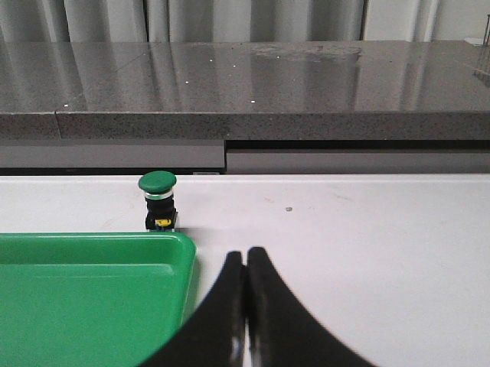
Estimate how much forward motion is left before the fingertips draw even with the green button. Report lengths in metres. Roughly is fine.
About 0.26 m.
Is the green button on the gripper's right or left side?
Left!
